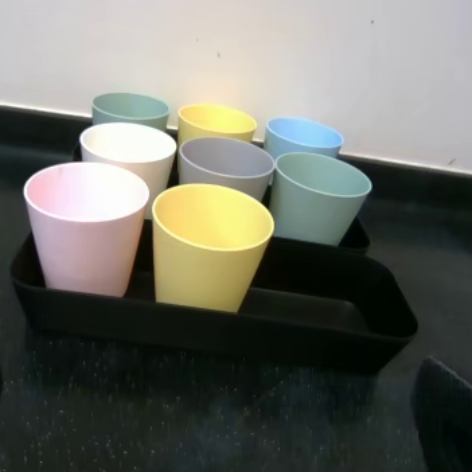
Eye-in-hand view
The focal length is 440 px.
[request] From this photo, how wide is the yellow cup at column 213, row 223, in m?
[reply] 0.068
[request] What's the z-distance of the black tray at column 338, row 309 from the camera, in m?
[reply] 0.353
